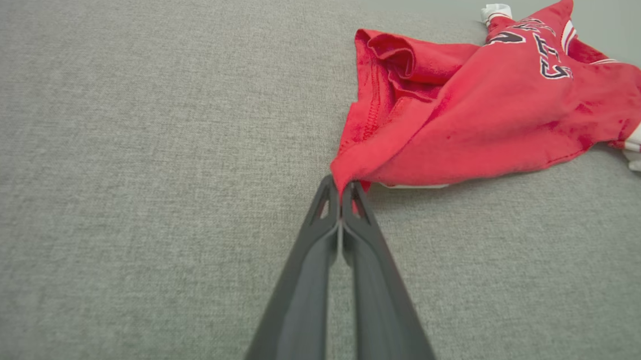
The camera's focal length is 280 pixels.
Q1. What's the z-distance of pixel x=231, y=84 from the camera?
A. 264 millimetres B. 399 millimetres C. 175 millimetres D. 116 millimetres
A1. C

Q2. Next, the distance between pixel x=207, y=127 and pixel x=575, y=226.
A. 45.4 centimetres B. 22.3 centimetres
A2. B

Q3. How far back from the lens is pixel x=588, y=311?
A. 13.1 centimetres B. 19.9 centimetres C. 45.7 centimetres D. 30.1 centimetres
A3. A

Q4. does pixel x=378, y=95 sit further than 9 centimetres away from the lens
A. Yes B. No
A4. A

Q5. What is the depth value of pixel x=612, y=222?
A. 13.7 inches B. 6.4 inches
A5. B

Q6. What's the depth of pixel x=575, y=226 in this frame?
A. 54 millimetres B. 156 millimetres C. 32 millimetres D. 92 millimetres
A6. B

